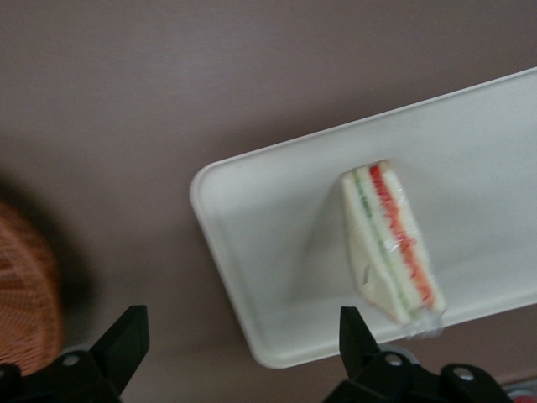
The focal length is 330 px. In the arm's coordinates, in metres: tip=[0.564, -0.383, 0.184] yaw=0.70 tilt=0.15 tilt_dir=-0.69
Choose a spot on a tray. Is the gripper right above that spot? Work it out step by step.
Tray: pixel (268, 253)
Spot straight below the gripper: (252, 202)
Offset right in the image ≈ 0.016 m
Offset up in the image ≈ -0.058 m
Image right, in the arm's axes = (cos(yaw), sin(yaw)) = (cos(0.70), sin(0.70)) = (0.765, 0.644)
Image up, in the arm's axes = (-sin(yaw), cos(yaw)) = (-0.644, 0.765)
Move = offset right * image right + offset up * image up = 0.016 * (0.765, 0.644) + (-0.058) * (-0.644, 0.765) = (0.050, -0.034) m
Target = tip + move = (0.564, -0.383) + (0.050, -0.034) = (0.614, -0.417) m
Length of the move = sqrt(0.050^2 + (-0.034)^2) = 0.060 m
Lined up (within 0.02 m)? 0.060 >= 0.02, so no
